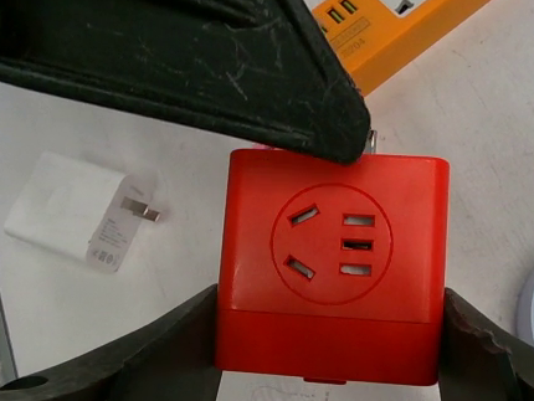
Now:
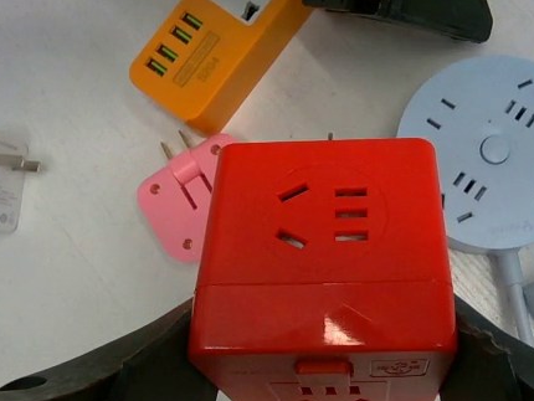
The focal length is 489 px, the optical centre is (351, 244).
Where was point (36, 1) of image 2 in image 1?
hidden
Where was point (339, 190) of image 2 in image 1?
moved
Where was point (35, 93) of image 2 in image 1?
[175, 146]
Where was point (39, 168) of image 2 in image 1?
[157, 218]
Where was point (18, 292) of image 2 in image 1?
[98, 335]
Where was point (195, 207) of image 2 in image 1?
hidden
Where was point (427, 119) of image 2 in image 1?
out of view
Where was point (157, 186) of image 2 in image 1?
hidden
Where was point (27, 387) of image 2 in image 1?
on the gripper
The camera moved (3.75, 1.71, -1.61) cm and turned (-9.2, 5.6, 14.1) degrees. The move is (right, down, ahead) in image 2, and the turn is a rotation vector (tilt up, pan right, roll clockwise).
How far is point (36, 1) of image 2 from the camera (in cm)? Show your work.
In image 1: hidden, so can't triangulate
Depth by eye ≈ 29.9 cm
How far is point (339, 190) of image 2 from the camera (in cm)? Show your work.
In image 1: it moved, so can't triangulate
Depth by eye ≈ 12.2 cm
